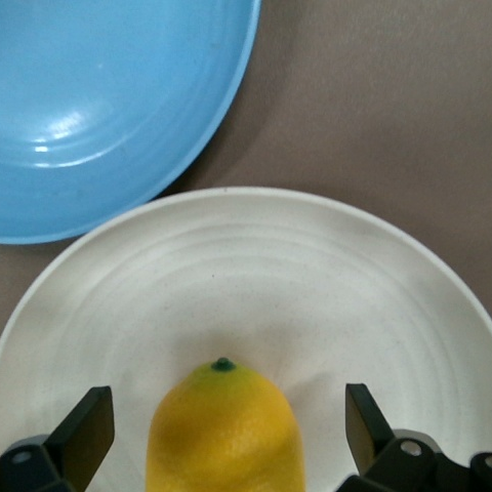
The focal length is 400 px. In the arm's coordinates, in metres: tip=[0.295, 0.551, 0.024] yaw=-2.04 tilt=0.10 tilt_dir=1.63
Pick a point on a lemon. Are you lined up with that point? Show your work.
Lemon: pixel (226, 428)
Spot straight below the gripper: (229, 391)
Gap right in the picture: about 0.003 m
Gap up in the picture: about 0.005 m (measured in the arm's xy plane; from this camera angle, the point appears below the landing spot)
Picture right, in the arm's axes = (cos(yaw), sin(yaw)) = (cos(-2.04), sin(-2.04)) = (-0.452, -0.892)
Picture up, in the arm's axes = (-sin(yaw), cos(yaw)) = (0.892, -0.452)
Move = gap right * picture right + gap up * picture up = 0.003 * (-0.452, -0.892) + 0.005 * (0.892, -0.452) = (0.003, -0.005) m
New position = tip + move = (0.295, 0.551) + (0.003, -0.005) = (0.298, 0.546) m
Distance to move = sqrt(0.003^2 + (-0.005)^2) = 0.006 m
Lined up (within 0.02 m)? 0.006 < 0.02, so yes
